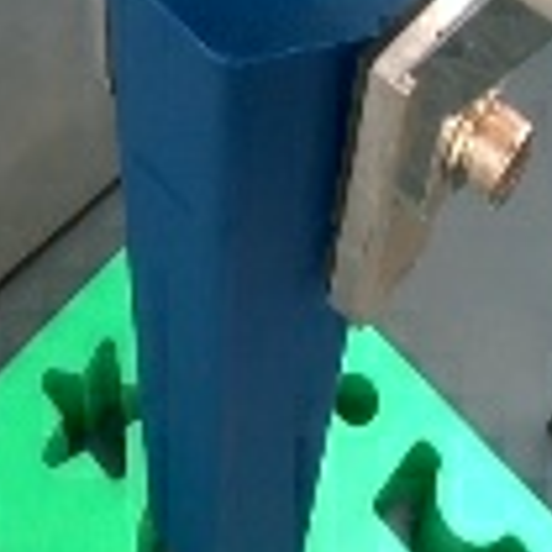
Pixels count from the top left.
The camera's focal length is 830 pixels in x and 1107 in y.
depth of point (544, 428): 45.1 centimetres.
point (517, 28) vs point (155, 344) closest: Point (517, 28).
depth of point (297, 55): 12.3 centimetres.
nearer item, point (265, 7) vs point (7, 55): Point (265, 7).
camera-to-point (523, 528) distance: 37.0 centimetres.
